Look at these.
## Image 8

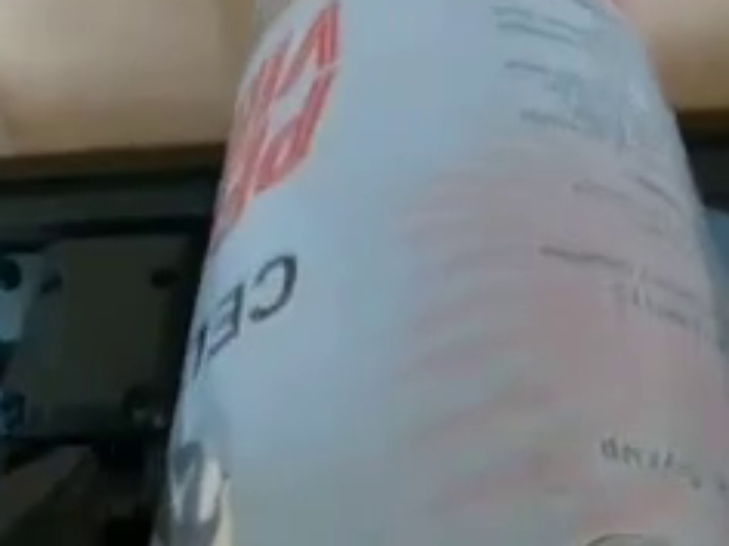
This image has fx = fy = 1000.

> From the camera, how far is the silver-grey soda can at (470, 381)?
About 7.4cm
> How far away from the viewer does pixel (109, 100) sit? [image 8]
About 18.7cm
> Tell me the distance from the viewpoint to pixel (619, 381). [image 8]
About 7.6cm
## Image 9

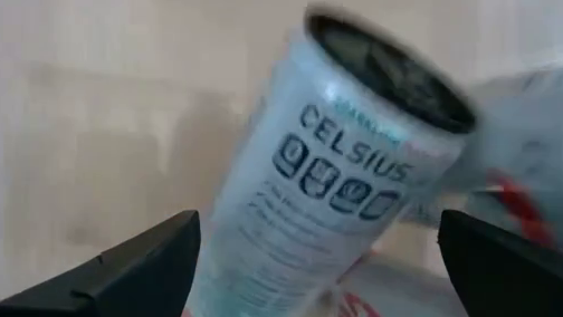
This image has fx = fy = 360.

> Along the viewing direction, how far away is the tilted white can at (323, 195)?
About 9.4cm
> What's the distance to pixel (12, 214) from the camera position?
About 16.5cm
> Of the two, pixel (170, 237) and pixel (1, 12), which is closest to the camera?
Pixel (170, 237)
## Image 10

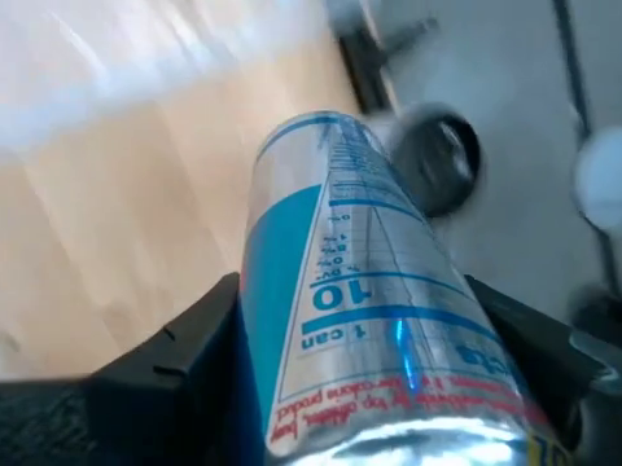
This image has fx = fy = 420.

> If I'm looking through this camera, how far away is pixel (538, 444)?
About 6.1cm
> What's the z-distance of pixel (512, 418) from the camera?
About 6.1cm
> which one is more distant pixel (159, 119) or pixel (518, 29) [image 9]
Pixel (518, 29)
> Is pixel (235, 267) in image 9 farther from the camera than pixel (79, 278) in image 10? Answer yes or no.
No
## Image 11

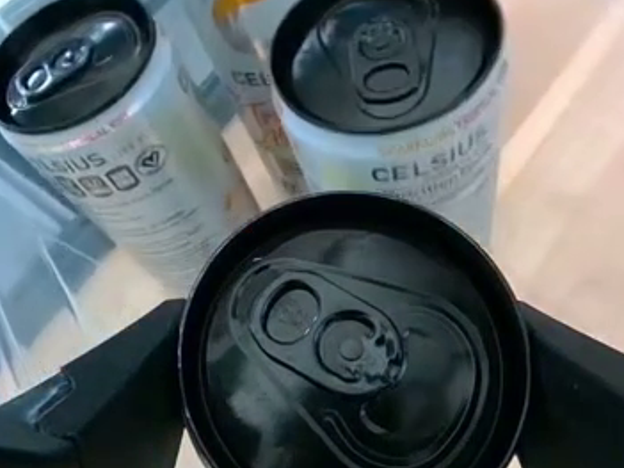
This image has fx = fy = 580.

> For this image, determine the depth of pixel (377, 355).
About 8.9cm
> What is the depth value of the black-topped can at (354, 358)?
About 8.8cm
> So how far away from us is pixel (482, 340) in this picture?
About 9.2cm
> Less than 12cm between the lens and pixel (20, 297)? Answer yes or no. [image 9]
Yes
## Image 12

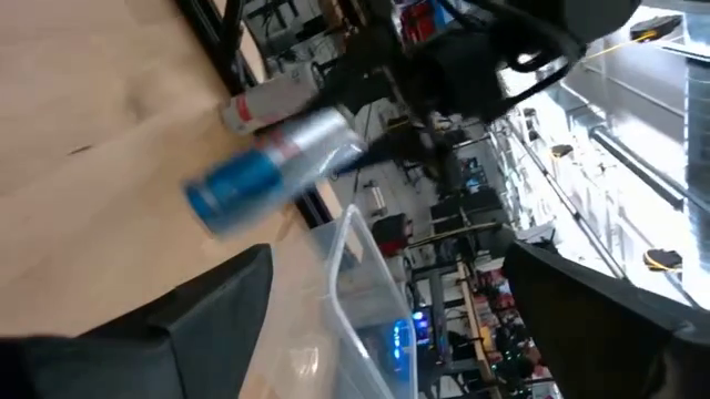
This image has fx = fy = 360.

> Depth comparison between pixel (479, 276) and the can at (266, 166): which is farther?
Pixel (479, 276)
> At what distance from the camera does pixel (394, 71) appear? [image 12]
About 27.2cm
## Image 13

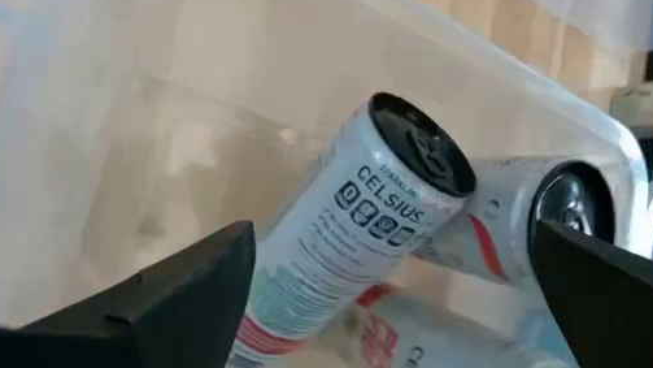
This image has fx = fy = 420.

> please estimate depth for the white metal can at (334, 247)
About 17.3cm
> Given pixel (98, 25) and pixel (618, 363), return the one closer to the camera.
Pixel (618, 363)
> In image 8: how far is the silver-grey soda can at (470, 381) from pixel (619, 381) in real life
About 1.1cm
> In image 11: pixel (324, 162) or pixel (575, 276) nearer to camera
Pixel (324, 162)
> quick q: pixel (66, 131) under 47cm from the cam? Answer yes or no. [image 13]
Yes
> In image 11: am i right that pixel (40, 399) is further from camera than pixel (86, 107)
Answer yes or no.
No
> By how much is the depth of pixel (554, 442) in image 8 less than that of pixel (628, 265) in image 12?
387.9cm
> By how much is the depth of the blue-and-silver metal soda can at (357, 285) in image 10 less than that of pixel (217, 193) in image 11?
11.5cm
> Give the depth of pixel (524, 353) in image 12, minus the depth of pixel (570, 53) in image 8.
277.0cm
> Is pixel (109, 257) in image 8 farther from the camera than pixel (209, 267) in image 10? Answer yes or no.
No
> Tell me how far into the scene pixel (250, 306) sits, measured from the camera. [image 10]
About 8.5cm
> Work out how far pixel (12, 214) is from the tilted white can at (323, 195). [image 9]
About 15.2cm
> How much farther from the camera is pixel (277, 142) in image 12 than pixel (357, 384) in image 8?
18.7cm
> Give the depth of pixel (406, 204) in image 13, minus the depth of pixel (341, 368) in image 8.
7.8cm
